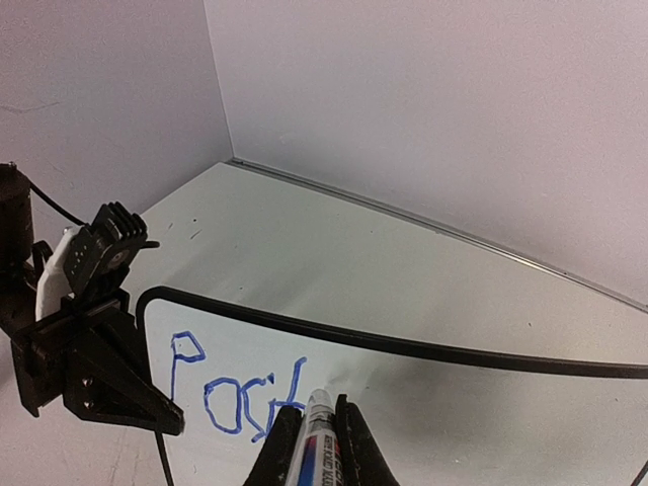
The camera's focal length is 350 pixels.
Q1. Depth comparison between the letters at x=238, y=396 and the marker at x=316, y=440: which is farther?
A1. the letters

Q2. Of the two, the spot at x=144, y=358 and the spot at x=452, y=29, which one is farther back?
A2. the spot at x=452, y=29

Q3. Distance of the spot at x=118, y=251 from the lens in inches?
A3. 6.6 inches

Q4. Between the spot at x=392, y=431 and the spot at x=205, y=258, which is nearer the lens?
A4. the spot at x=392, y=431

